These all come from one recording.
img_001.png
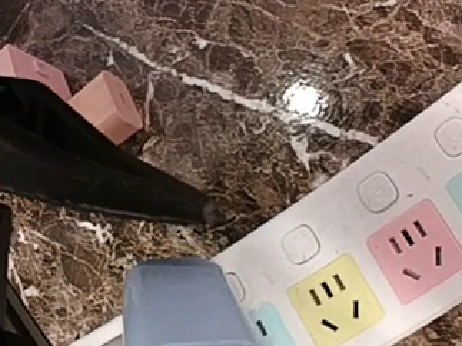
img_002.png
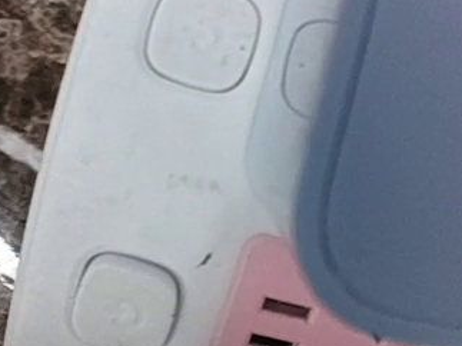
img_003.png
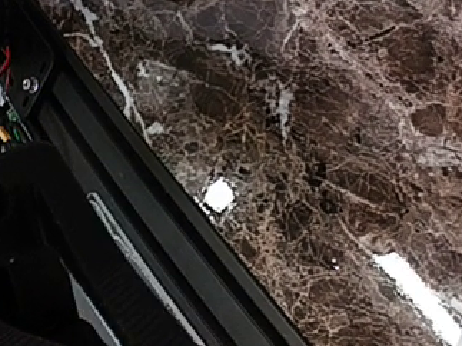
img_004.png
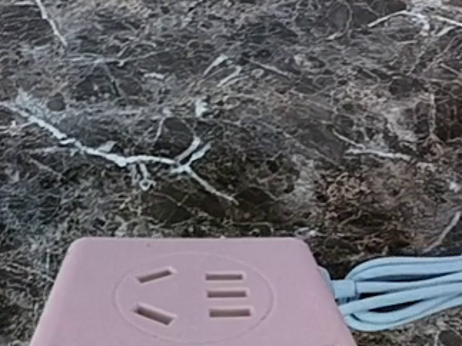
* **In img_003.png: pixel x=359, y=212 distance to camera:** 24.1 cm
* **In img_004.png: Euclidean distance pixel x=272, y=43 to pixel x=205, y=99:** 7.4 cm
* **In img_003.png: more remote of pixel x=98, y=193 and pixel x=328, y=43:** pixel x=98, y=193
